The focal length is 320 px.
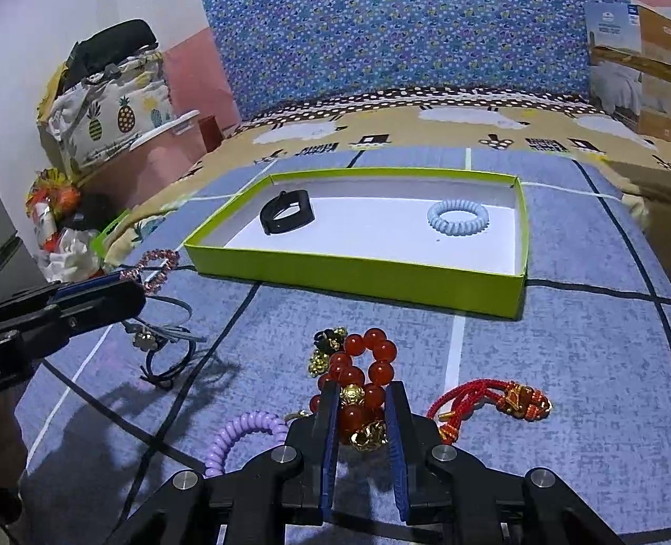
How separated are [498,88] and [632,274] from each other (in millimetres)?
1317

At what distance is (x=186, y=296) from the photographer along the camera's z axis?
0.270m

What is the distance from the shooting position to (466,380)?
0.496 ft

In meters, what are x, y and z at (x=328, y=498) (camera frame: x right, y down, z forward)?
(-0.003, 0.053, 0.063)

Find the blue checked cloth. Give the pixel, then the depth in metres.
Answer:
(599,378), 0.125 metres

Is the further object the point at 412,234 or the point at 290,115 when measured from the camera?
the point at 290,115

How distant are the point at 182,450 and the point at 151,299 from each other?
17.9cm

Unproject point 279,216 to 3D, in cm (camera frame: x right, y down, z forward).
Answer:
(-6.2, -6.2, 34.8)

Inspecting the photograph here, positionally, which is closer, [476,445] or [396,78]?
[476,445]

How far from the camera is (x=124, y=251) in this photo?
2.503ft

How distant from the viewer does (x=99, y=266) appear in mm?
874

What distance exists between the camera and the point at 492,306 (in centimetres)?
17.4

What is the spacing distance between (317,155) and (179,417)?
43.3 cm

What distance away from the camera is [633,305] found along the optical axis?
0.151 meters

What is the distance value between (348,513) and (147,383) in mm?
168

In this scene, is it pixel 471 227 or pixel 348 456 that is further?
pixel 471 227

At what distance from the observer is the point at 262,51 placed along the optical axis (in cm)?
124.4

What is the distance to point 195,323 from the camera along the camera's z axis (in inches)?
9.31
